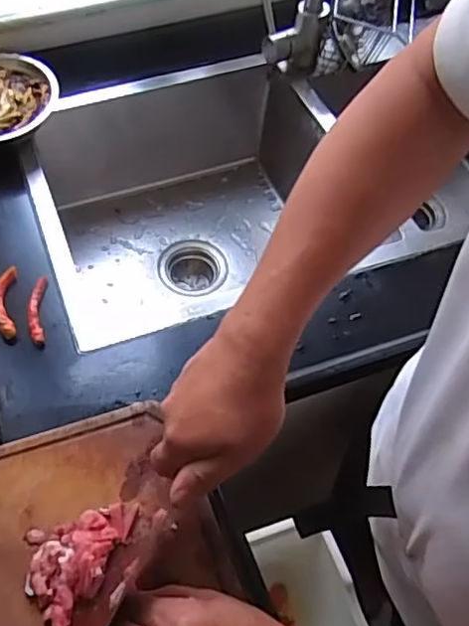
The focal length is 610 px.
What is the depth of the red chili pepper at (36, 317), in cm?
67.8
